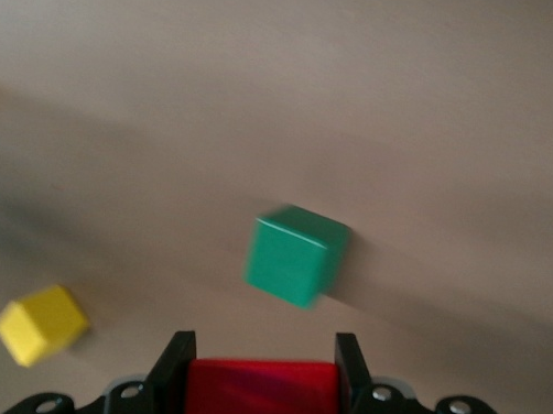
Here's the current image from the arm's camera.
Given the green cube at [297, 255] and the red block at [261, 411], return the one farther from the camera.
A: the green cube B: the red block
A: the green cube
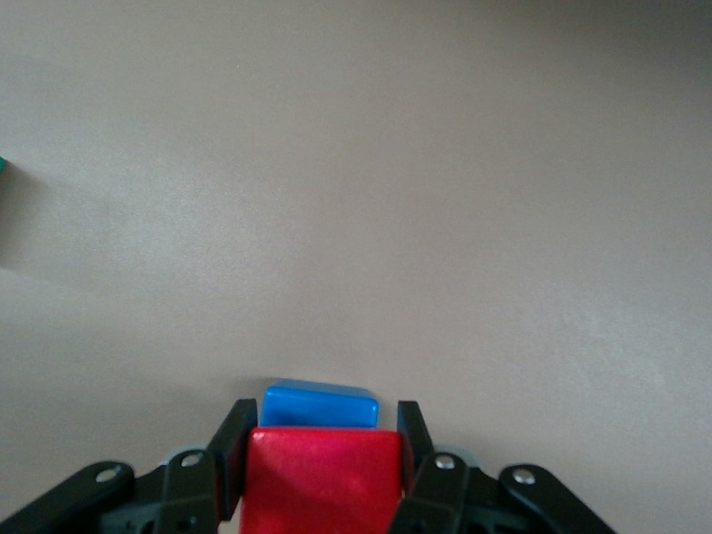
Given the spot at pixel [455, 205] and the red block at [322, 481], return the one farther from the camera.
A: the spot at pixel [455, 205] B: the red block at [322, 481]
A: the spot at pixel [455, 205]
